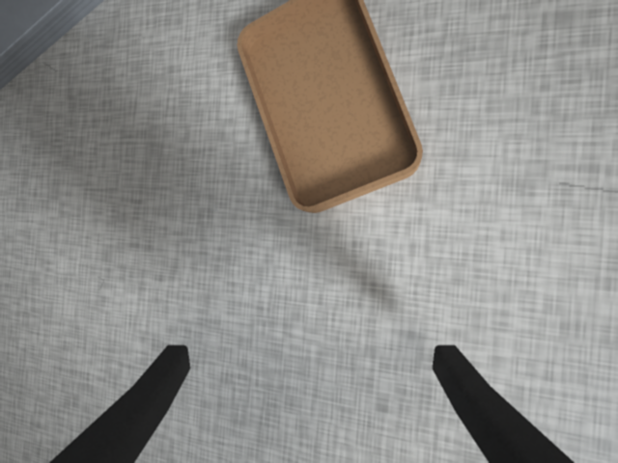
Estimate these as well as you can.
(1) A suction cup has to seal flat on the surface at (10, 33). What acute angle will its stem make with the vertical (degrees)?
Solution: 0 deg
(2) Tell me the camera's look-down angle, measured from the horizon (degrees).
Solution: 75 deg
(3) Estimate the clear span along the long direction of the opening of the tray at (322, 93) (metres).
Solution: 0.079m
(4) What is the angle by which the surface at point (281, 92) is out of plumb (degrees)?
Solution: 90 deg
